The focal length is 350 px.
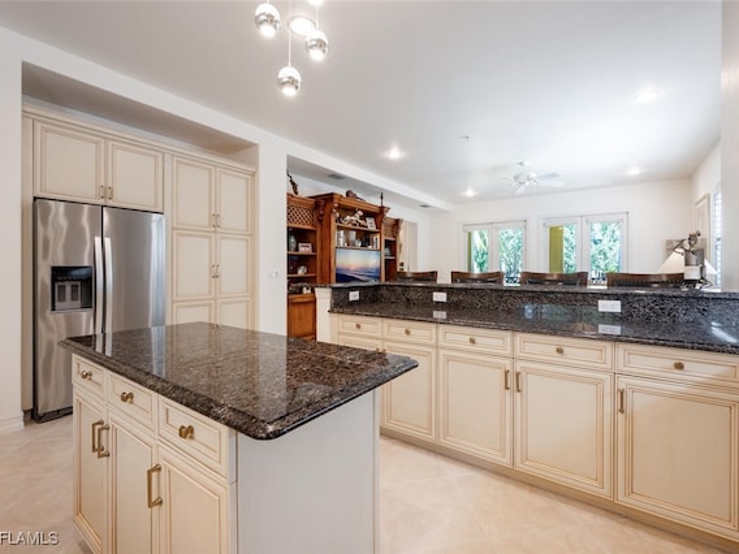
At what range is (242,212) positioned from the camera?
4.06 meters

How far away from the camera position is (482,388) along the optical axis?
6.71ft

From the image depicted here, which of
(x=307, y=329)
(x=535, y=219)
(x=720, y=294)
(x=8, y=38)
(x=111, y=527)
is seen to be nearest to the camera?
(x=111, y=527)

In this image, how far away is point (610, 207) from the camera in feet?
21.4

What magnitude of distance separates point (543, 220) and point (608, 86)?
15.0 ft

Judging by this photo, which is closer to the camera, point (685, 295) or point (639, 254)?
point (685, 295)

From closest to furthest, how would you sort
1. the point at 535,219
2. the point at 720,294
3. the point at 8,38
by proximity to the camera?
the point at 720,294
the point at 8,38
the point at 535,219

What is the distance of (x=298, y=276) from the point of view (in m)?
5.21

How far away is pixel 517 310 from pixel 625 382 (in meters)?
0.86

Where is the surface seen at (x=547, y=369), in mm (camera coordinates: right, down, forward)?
(943, 492, 1829)

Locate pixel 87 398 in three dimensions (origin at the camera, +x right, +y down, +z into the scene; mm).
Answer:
(-1086, 471, 1421)

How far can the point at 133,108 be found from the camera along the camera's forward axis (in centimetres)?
326

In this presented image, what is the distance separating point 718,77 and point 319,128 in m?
3.67

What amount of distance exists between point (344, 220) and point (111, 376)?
4606mm

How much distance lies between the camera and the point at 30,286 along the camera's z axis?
2.73 m

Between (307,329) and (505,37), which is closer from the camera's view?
(505,37)

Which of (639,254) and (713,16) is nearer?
(713,16)

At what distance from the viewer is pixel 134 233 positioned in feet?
10.2

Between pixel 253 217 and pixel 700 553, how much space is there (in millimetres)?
4282

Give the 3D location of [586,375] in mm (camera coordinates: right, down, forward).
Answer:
(1081, 489, 1711)

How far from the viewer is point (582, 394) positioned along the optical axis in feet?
5.68

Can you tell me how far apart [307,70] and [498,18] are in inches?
58.6

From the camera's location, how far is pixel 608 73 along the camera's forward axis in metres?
2.80
